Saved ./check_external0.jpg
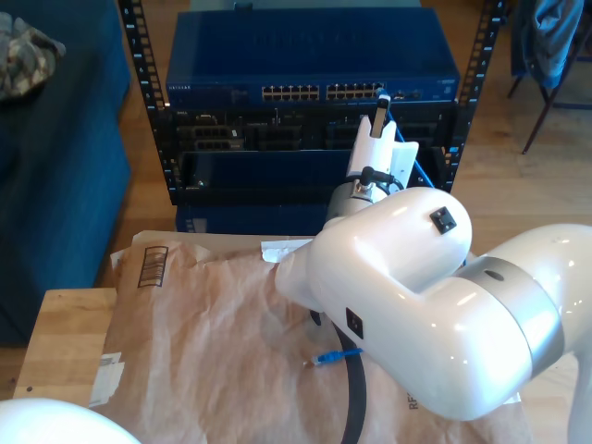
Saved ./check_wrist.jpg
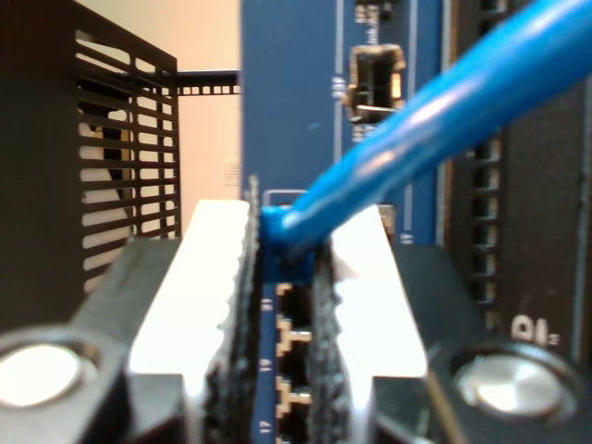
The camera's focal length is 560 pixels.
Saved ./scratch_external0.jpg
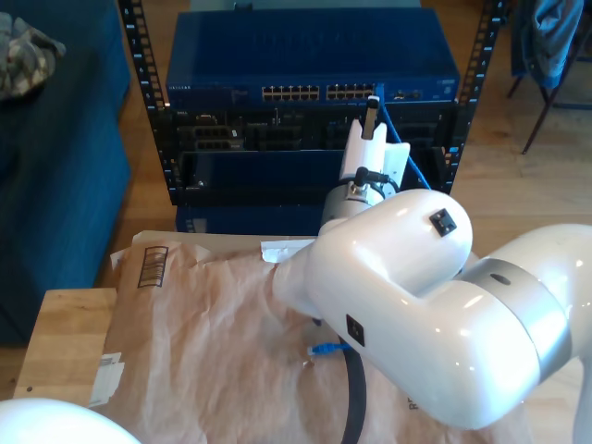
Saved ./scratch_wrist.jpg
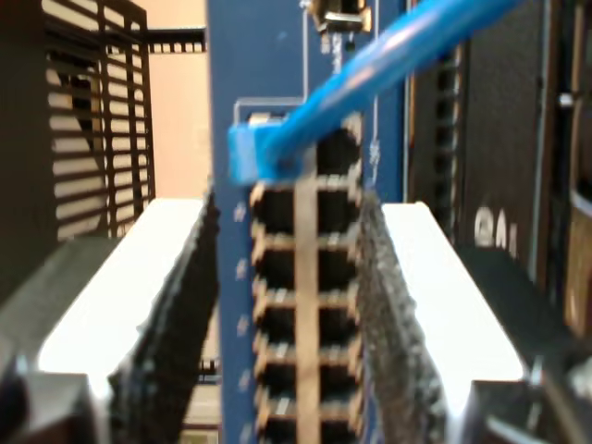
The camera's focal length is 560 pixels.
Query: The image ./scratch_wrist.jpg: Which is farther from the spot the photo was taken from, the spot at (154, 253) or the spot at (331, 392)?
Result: The spot at (331, 392), by depth.
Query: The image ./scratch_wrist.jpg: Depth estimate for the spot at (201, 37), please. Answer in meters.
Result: The spot at (201, 37) sits about 0.744 m away.
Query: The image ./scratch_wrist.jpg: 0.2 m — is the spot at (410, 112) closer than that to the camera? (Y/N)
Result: Y
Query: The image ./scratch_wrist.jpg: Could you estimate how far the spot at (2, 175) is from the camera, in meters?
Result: The depth is 0.309 m.
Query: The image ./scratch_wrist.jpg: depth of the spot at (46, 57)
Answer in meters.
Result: It's roughly 0.343 m from the lens.
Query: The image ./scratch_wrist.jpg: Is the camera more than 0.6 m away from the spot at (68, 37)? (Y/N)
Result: N
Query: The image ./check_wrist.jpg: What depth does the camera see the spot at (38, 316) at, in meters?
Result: The spot at (38, 316) sits about 0.321 m away.
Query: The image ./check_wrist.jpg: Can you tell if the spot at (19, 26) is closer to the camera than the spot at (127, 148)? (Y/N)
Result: Y
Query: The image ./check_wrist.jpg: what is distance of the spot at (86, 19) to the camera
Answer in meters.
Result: Around 0.353 m.
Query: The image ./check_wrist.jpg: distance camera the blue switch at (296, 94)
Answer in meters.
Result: The depth is 0.122 m.
